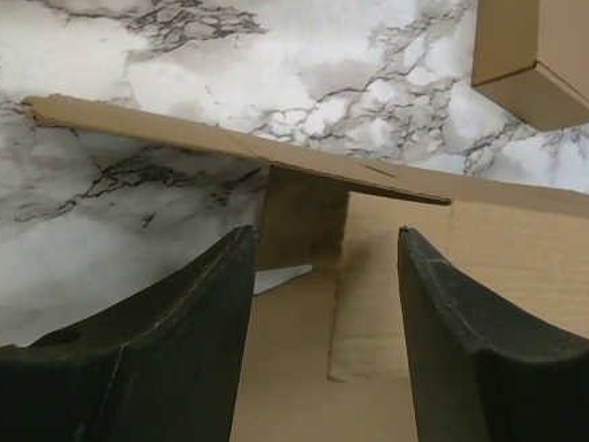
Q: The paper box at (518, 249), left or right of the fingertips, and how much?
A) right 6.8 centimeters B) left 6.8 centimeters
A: A) right 6.8 centimeters
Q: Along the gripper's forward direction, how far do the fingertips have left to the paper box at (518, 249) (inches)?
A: 0.8 inches
